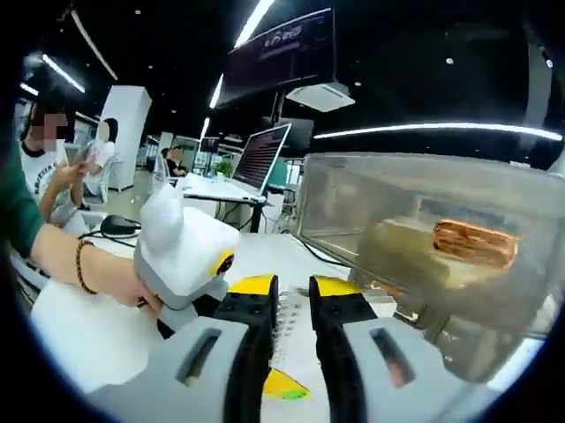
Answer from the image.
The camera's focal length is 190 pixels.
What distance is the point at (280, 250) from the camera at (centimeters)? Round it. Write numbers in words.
Forty-eight centimetres
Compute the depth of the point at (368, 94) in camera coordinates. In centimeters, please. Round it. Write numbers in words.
Two hundred eighty-six centimetres
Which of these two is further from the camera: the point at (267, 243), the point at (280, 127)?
The point at (280, 127)
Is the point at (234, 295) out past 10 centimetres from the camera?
No
